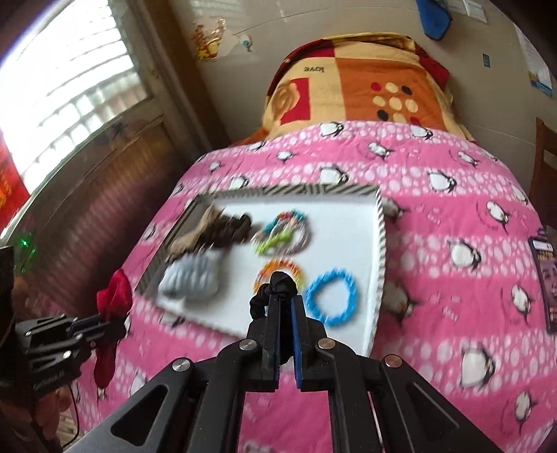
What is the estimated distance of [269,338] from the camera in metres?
0.08

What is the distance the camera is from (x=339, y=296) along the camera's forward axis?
22.2 cm

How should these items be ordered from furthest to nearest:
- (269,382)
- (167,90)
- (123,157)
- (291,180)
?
(167,90)
(123,157)
(291,180)
(269,382)

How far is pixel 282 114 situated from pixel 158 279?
0.47 metres

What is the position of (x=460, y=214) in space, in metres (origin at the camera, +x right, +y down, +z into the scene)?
(0.261, -0.047, 0.228)

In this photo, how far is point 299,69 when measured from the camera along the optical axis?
1.452 feet

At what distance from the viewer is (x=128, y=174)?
48.0 centimetres

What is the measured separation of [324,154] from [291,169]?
2.79 inches

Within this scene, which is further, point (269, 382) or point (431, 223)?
point (431, 223)

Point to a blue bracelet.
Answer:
[329,296]

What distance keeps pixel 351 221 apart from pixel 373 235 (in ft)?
0.13

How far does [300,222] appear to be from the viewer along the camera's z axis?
30.0cm

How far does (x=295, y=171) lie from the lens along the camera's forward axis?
378 mm

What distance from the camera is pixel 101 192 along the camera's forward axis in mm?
409

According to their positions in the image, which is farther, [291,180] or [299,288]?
[291,180]

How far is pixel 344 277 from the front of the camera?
22.8 cm

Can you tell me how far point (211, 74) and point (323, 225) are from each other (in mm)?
753

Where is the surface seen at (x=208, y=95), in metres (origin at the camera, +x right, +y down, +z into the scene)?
(-0.282, -0.590, 0.649)
